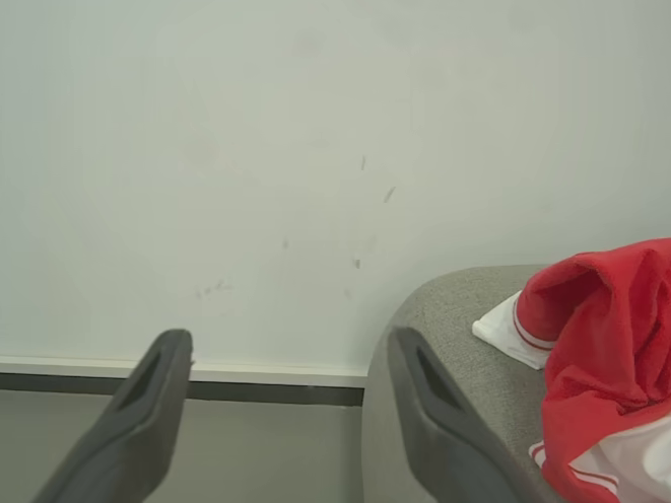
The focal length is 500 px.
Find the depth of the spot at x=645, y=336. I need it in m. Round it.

It's roughly 0.25 metres from the lens.

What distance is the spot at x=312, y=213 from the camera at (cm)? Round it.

It's 60 centimetres away.

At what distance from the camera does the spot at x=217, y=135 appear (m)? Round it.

Close to 0.56 metres.

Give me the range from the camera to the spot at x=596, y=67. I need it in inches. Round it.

Its depth is about 20 inches.

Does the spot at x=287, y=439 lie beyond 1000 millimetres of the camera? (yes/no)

No.

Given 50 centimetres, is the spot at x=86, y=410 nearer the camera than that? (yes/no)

No.

